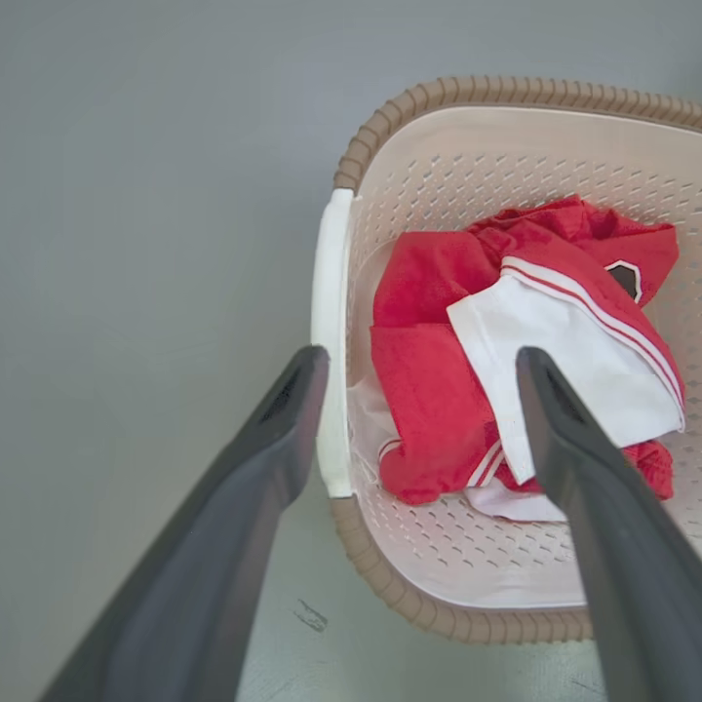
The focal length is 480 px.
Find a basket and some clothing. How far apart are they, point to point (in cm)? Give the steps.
Basket: pixel (472, 147), depth: about 21.0 cm
Clothing: pixel (542, 279), depth: about 23.1 cm
Offset in the image plane: about 6.7 cm
Depth offset = 23.1 - 21.0 = 2.1 cm
Straight-line distance = sqrt(offset in the image plane^2 + depth offset^2) = sqrt(6.7^2 + 2.1^2) = 7.0 cm
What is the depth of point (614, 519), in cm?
6.6
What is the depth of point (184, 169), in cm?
30.9
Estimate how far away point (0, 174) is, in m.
0.298
